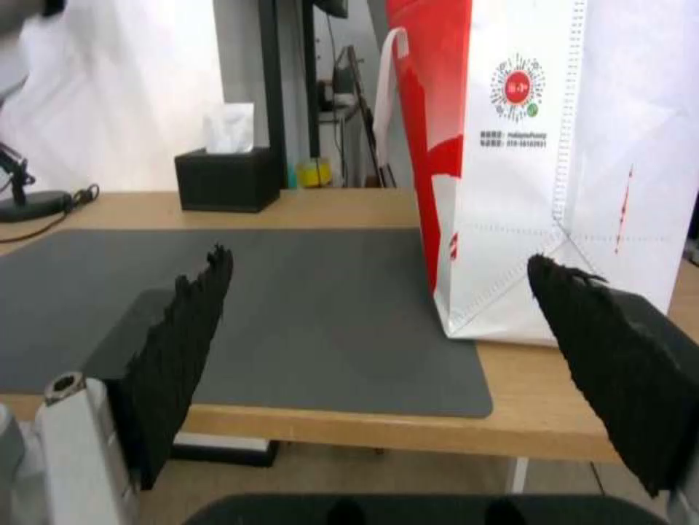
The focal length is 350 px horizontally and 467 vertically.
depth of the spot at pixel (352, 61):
101 inches
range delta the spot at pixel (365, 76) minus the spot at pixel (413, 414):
102 inches
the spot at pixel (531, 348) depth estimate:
15 inches
